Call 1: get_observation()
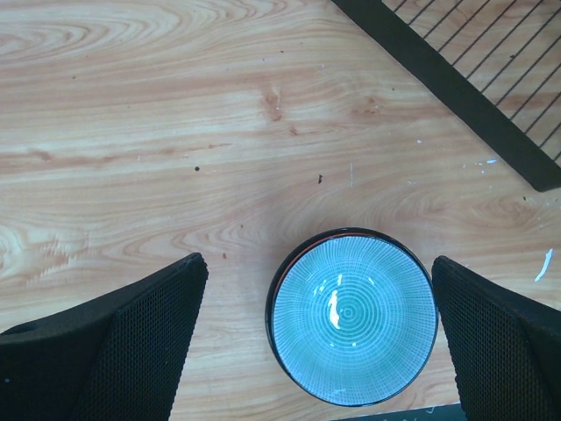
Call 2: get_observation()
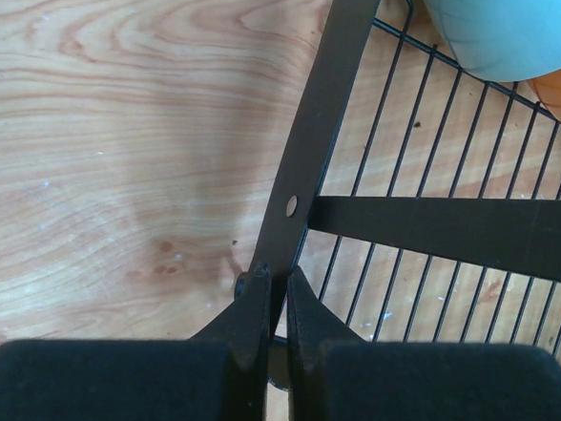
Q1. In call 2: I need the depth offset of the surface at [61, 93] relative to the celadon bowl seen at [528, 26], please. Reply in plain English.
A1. The surface at [61, 93] sits 25 mm further back.

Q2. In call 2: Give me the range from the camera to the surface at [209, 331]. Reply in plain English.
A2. 88 mm or so.

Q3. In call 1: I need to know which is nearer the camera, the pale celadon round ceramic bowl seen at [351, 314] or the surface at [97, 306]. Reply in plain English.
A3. The surface at [97, 306], it seems.

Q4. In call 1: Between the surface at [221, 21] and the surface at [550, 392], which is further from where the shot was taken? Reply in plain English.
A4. My answer is the surface at [221, 21].

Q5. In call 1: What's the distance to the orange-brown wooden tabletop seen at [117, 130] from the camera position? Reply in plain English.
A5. About 360 mm.

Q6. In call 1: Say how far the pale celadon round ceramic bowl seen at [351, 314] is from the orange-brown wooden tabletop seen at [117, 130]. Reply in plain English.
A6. It's about 264 mm.

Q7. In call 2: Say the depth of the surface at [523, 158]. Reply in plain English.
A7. 250 mm, roughly.

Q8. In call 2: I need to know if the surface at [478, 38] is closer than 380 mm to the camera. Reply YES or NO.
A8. YES

